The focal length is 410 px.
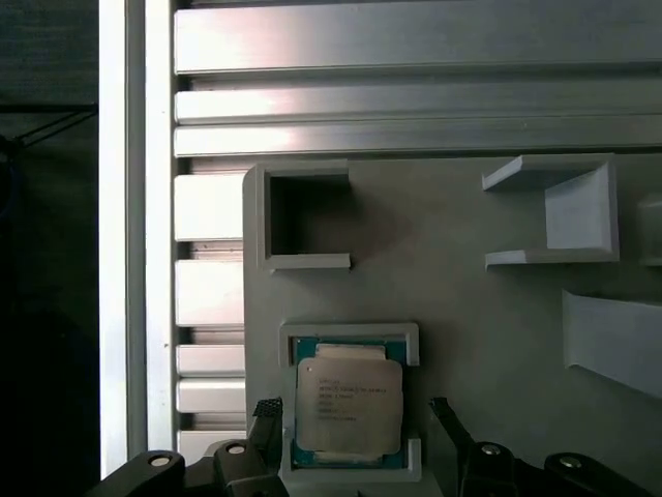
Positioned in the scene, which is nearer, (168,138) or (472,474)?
(472,474)

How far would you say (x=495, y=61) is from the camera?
189 mm

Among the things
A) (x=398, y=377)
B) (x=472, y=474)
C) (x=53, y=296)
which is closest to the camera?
(x=472, y=474)

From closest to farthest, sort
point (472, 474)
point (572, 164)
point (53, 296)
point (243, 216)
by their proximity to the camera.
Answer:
point (472, 474) → point (572, 164) → point (243, 216) → point (53, 296)

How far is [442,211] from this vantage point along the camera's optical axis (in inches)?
7.19

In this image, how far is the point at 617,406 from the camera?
17.8 cm

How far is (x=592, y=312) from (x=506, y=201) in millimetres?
57

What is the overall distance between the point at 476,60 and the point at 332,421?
0.17 m

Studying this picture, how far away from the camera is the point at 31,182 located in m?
1.07

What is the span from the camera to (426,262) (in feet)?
0.60

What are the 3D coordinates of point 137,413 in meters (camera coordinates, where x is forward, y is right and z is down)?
(0.194, -0.091, 0.076)

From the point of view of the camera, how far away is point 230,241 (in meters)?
0.20

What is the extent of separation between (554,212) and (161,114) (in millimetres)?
184

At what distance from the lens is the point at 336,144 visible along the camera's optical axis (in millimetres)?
191

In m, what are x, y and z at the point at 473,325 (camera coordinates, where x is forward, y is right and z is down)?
(0.181, 0.064, 0.032)

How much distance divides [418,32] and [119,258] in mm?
176

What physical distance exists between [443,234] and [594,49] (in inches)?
4.43

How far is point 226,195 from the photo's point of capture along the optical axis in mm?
193

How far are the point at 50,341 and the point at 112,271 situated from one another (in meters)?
1.07

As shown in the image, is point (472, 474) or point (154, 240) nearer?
point (472, 474)

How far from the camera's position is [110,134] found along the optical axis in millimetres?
194

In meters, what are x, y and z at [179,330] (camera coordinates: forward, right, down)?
(0.195, -0.071, 0.037)
